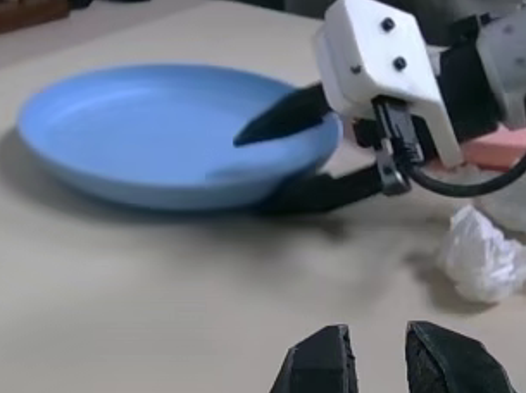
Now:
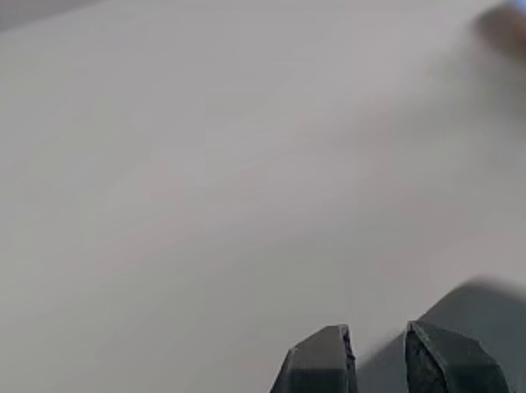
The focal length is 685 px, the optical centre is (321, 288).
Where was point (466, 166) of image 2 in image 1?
[311, 264]
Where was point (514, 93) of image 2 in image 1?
hidden
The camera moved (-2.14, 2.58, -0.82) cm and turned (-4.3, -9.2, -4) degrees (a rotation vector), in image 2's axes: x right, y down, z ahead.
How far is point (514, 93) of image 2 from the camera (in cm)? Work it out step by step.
In image 1: hidden, so can't triangulate
Depth ≈ 40.8 cm
